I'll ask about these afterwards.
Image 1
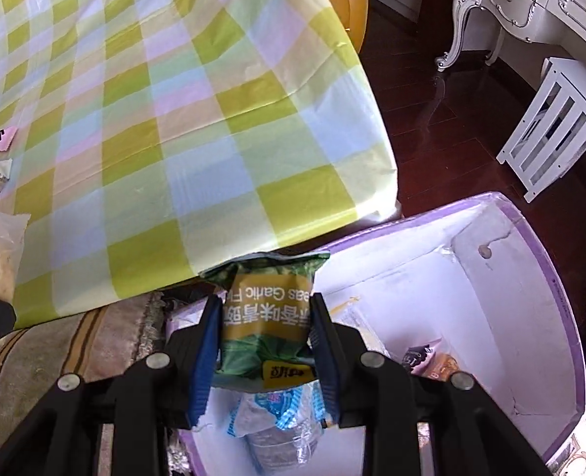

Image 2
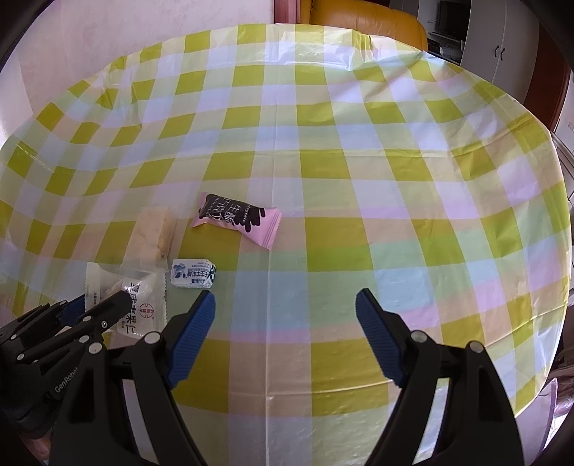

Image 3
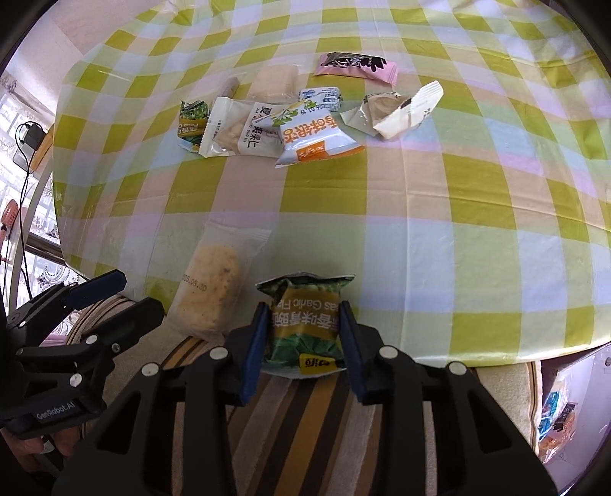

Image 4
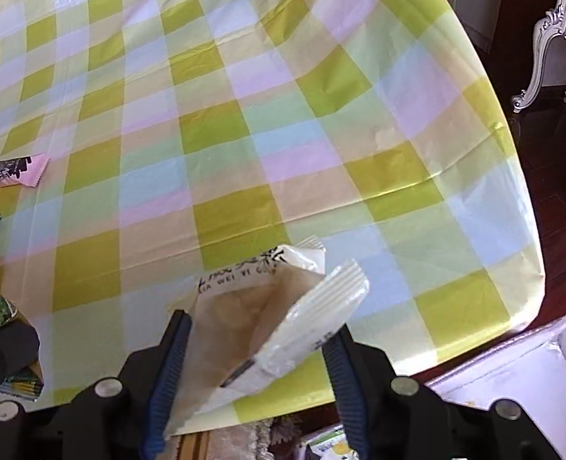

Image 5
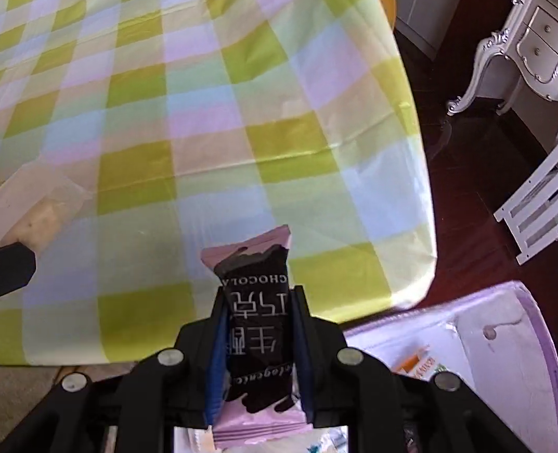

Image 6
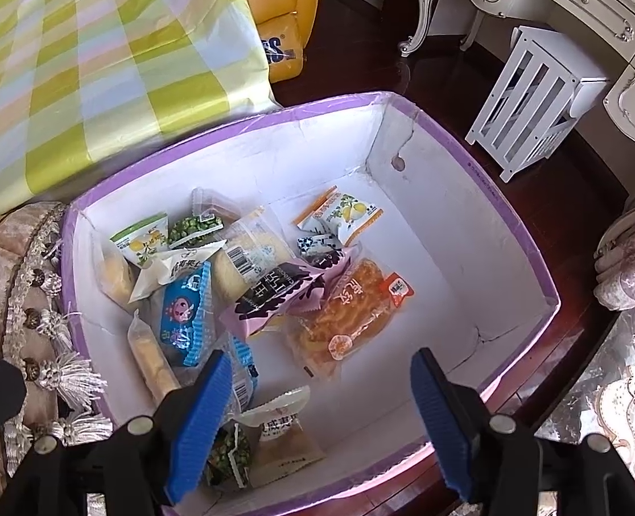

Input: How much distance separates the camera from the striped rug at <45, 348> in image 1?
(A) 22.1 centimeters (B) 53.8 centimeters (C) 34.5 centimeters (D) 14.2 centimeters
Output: (D) 14.2 centimeters
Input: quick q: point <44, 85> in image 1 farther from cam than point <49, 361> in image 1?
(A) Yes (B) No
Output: (A) Yes
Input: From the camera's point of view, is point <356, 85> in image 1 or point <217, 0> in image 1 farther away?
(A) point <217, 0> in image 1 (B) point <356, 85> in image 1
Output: (A) point <217, 0> in image 1
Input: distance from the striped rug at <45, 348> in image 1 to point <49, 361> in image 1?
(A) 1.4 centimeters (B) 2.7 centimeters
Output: (A) 1.4 centimeters
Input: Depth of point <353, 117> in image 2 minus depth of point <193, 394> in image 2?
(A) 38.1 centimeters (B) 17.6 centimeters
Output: (B) 17.6 centimeters
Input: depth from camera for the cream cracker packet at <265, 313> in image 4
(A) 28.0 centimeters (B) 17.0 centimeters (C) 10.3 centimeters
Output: (C) 10.3 centimeters
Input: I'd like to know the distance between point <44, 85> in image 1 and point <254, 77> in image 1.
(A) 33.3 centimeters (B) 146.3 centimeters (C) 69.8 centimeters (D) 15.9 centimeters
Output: (A) 33.3 centimeters
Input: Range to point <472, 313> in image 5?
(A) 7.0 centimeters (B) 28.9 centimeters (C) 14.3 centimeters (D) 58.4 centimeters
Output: (B) 28.9 centimeters
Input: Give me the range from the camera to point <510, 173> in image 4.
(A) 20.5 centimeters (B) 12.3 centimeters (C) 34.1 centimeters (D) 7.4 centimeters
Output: (A) 20.5 centimeters
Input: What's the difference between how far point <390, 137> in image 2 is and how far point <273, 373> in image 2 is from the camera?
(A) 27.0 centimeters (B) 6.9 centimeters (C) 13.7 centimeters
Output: (C) 13.7 centimeters
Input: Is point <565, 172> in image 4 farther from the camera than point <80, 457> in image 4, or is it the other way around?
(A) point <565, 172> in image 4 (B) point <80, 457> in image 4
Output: (A) point <565, 172> in image 4
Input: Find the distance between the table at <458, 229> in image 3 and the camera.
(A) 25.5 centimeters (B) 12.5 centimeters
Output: (B) 12.5 centimeters
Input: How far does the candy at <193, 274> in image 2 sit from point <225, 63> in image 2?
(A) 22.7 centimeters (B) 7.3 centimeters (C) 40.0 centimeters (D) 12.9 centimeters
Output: (C) 40.0 centimeters
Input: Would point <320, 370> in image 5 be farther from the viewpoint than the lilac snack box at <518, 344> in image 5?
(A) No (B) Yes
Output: (A) No
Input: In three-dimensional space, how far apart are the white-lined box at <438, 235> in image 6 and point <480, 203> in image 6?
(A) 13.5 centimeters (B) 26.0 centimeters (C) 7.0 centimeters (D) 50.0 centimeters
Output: (C) 7.0 centimeters
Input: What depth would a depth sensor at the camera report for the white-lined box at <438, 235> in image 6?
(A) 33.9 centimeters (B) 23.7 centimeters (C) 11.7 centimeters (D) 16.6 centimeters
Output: (A) 33.9 centimeters
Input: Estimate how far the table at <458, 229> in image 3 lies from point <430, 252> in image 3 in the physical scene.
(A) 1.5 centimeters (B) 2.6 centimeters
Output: (B) 2.6 centimeters
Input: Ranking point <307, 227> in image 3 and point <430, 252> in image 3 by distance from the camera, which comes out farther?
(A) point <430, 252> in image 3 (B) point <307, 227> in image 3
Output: (B) point <307, 227> in image 3
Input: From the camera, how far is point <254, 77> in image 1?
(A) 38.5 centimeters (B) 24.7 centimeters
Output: (B) 24.7 centimeters
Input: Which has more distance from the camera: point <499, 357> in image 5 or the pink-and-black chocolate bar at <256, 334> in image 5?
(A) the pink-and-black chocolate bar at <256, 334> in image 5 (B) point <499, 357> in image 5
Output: (B) point <499, 357> in image 5
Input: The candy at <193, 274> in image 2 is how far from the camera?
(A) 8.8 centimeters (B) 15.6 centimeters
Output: (B) 15.6 centimeters
